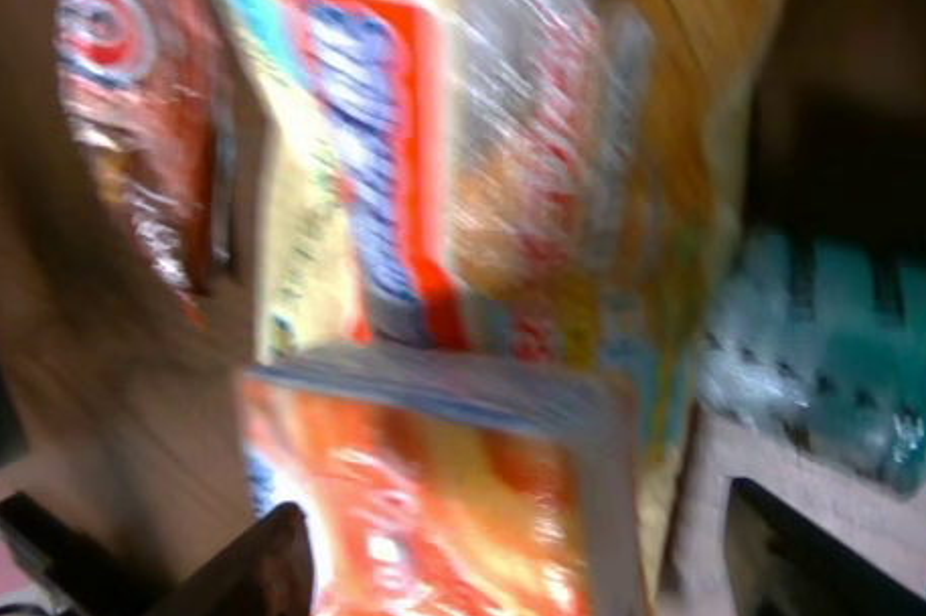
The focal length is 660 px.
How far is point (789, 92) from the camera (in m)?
0.110
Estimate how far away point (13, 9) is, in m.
0.246
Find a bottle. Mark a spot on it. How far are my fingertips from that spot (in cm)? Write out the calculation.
Where the fingertips would meet: pixel (494, 546), depth ~ 9.5 cm
Bottle: pixel (864, 361), depth ~ 8.7 cm
Ahead = object depth - fingertip depth = 8.7 - 9.5 = -0.8 cm
Right of the fingertips ~ 4.9 cm
Down from the fingertips ~ -2.7 cm
Distance = sqrt(ahead**2 + right**2 + down**2) = sqrt((-0.8)**2 + 4.9**2 + (-2.7)**2) = 5.7 cm
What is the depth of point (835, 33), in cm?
10.4
